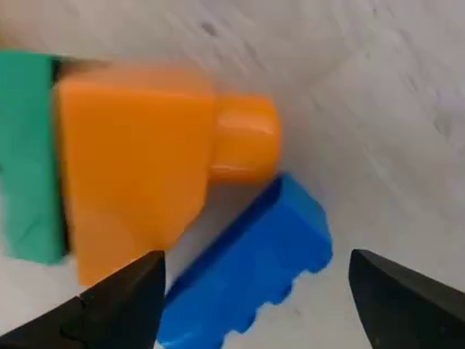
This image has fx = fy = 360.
Would shifting the blue brick at pixel <246, 268> to the left, in the camera's view, reduce its clearance from the orange brick at pixel <136, 162>? yes
If your gaze crosses the photo side to side and lands on the blue brick at pixel <246, 268> later than the orange brick at pixel <136, 162>, which edge is it heading toward, left or right? right
If this picture were rotated 90 degrees counterclockwise, which of the blue brick at pixel <246, 268> or the orange brick at pixel <136, 162> would be further left? the orange brick
